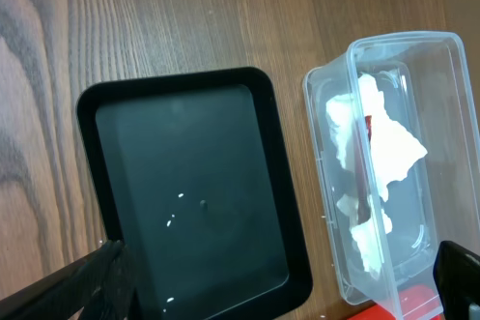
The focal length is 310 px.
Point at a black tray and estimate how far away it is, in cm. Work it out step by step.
Pixel: (198, 181)
Endpoints: (103, 218), (291, 179)
Span in pixels = sqrt((291 - 103)**2 + (218 - 179)**2) = 192 px
True span ~ 19.9 cm
Depth = focal length * true span / span in pixels = 310 * 19.9 / 192 = 32.1 cm
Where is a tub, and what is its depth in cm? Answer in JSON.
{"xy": [459, 146], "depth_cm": 42.5}
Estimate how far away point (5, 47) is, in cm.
27.8
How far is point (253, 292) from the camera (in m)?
0.366
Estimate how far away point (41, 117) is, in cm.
28.7
